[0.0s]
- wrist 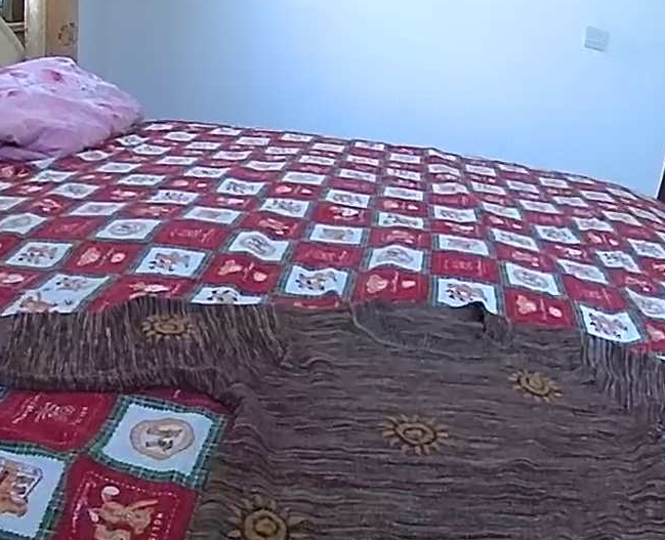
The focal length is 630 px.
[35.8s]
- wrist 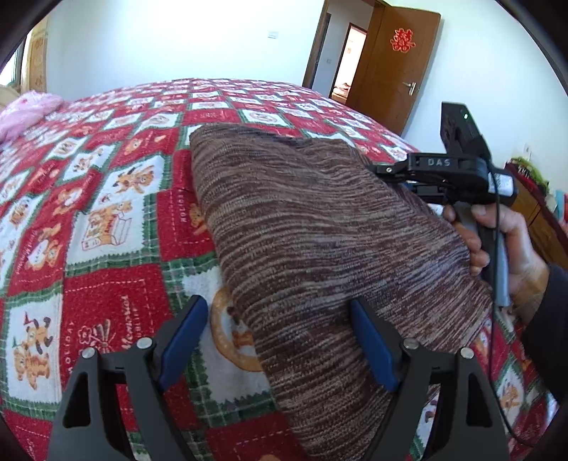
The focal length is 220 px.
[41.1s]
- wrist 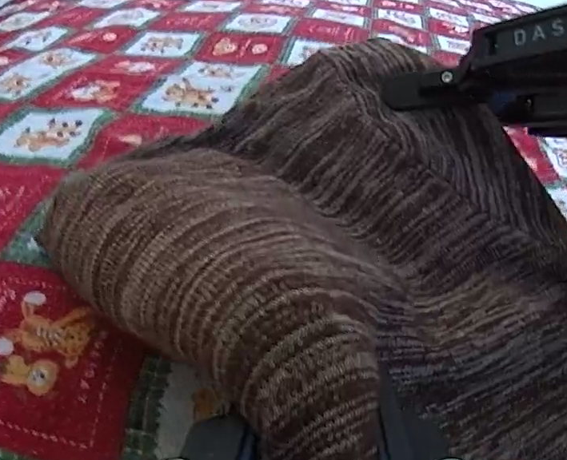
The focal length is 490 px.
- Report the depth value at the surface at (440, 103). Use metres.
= 0.197
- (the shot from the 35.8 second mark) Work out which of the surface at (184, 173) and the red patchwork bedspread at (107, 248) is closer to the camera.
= red patchwork bedspread at (107, 248)
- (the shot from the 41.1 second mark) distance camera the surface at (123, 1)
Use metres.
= 0.705
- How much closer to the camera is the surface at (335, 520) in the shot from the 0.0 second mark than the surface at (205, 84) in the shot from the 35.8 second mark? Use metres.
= 0.253
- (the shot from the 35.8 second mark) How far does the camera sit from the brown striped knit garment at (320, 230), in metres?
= 0.131
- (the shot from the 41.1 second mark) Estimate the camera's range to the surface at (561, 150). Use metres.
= 0.414
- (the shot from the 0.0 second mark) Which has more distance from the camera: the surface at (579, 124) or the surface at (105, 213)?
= surface at (579, 124)
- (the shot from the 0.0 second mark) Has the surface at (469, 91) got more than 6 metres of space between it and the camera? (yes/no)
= no
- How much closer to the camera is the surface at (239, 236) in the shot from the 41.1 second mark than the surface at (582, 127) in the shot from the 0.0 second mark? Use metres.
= 2.317
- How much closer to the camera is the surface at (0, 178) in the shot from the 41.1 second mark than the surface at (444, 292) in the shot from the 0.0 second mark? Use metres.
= 0.478
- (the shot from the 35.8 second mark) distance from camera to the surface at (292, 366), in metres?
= 0.086
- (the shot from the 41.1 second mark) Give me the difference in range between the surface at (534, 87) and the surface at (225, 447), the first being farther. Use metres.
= 0.074
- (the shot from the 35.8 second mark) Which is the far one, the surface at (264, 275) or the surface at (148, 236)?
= surface at (148, 236)
